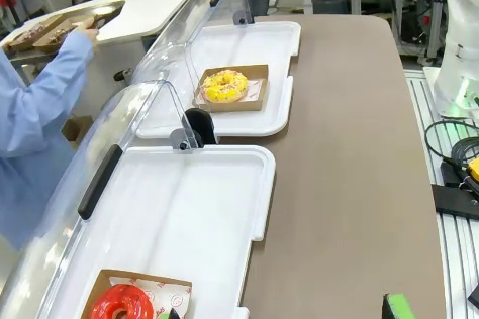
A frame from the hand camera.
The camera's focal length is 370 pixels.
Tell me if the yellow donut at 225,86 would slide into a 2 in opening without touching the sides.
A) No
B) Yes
A) No
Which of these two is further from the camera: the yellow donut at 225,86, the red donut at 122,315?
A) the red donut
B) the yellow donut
B) the yellow donut
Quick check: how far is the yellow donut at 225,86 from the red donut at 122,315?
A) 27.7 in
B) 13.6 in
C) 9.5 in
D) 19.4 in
D) 19.4 in
